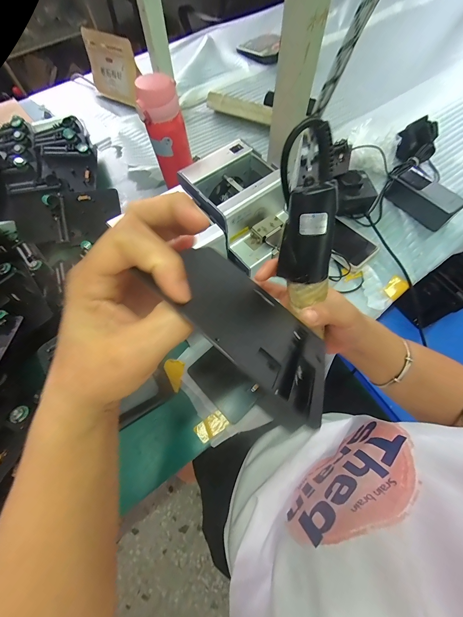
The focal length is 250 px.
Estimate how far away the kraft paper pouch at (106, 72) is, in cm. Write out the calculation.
Edges: (82, 26), (134, 107)
True size ≈ 26.1 cm
Size in pixels = √((134 − 82)² + (107 − 26)²) = 96 px
Distance from the camera = focal length × true size / size in pixels = 250 × 26.1 / 96 = 68.0 cm
